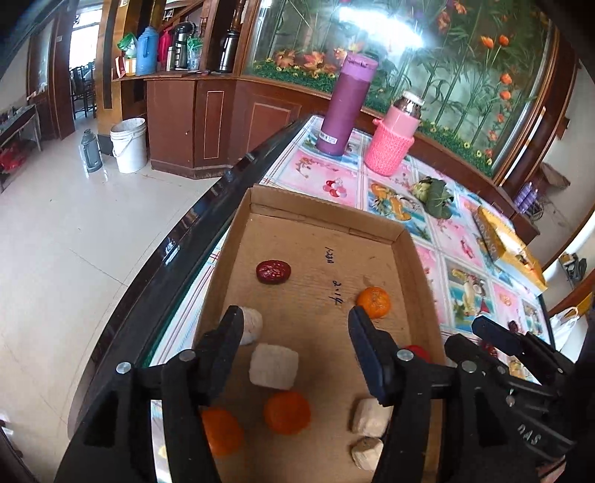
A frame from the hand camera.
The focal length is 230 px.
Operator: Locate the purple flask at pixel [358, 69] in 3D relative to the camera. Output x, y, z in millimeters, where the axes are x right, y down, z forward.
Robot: (109, -319, 299)
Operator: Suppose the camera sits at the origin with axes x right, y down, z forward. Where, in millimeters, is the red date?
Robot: (-22, 18, 202)
